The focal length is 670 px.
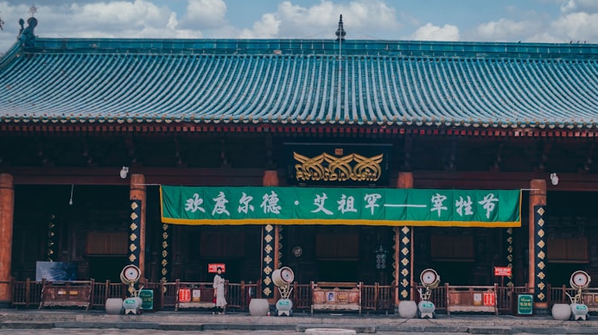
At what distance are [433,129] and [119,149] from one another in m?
7.55

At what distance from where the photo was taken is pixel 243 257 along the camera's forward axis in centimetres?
1917

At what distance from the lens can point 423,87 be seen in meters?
18.6

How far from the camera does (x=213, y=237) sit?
63.3 ft

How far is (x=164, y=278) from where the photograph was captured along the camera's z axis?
18727mm

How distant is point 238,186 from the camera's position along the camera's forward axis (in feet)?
53.8

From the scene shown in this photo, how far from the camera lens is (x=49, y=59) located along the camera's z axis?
20909 mm

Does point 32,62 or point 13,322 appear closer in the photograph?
point 13,322

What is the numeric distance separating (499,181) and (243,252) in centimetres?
746

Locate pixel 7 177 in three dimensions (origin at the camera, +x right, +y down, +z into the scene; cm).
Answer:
(-699, 24, 1664)

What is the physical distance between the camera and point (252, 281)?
63.2 feet

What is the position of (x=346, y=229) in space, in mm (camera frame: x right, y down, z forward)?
(1365, 1756, 18984)

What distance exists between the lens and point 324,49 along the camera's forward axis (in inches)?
813

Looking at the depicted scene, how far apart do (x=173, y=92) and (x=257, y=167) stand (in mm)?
3710

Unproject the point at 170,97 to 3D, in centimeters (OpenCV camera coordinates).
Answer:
(-338, -184, 1808)

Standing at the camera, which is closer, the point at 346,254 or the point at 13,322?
the point at 13,322

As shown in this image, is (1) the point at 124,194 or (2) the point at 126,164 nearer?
(2) the point at 126,164

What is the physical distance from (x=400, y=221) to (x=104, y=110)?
7.52 m

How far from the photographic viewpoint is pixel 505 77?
19.4 meters

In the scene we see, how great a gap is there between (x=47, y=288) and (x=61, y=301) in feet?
1.52

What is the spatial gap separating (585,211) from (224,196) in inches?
410
